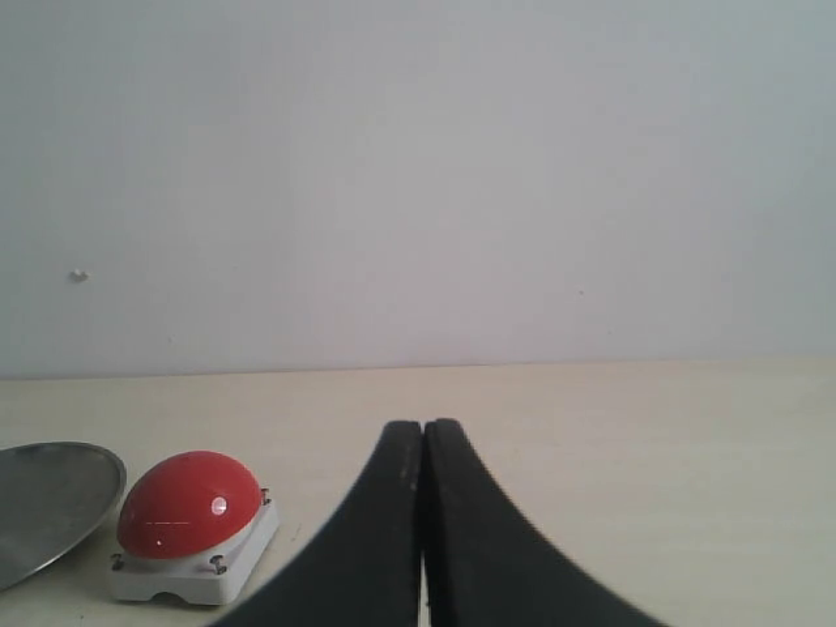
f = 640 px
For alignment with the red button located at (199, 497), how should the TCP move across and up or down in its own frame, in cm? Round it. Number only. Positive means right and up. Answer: [-13, -19]
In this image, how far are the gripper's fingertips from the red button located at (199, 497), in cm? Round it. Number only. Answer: 33
